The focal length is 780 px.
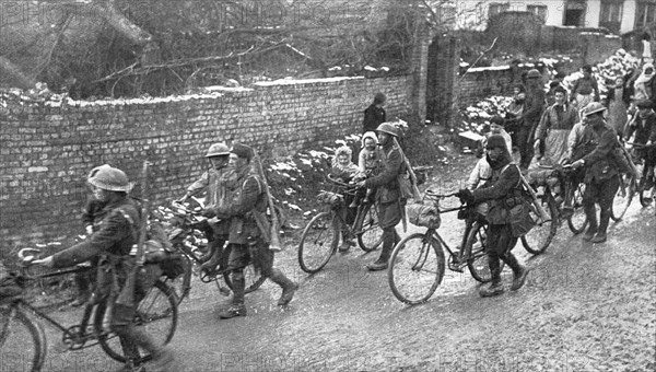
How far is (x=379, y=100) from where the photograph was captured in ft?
45.3

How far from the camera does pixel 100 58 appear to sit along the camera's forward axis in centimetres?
1438

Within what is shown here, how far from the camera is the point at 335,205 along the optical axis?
31.6 ft

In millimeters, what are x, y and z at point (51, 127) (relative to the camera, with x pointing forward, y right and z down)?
(9523, -3365, -713)

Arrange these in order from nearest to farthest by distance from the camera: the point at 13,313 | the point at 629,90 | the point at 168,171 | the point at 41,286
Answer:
the point at 13,313 → the point at 41,286 → the point at 168,171 → the point at 629,90

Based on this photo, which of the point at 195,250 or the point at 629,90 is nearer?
the point at 195,250

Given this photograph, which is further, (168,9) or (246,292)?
(168,9)

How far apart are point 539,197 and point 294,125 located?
15.3 feet

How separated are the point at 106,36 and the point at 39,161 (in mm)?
5549

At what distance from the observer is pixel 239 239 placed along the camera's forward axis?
7.88m

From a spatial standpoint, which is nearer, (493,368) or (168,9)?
(493,368)

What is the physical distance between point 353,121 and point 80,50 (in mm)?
5230

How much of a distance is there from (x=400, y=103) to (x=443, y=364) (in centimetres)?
1055

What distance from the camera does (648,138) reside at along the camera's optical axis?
1270 cm

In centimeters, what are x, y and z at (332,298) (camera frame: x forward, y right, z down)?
(869, 5, 125)

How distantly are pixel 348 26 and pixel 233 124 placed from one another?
6208 millimetres

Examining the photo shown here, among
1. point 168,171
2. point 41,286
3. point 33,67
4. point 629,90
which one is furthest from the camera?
point 629,90

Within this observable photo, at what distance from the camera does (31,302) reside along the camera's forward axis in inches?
313

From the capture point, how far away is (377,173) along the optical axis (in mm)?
9781

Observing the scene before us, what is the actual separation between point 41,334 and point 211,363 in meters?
1.49

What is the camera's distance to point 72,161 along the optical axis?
31.9ft

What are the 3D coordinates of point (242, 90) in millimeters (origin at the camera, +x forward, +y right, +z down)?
(12305, -1352, -1507)

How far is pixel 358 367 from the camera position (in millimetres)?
6879
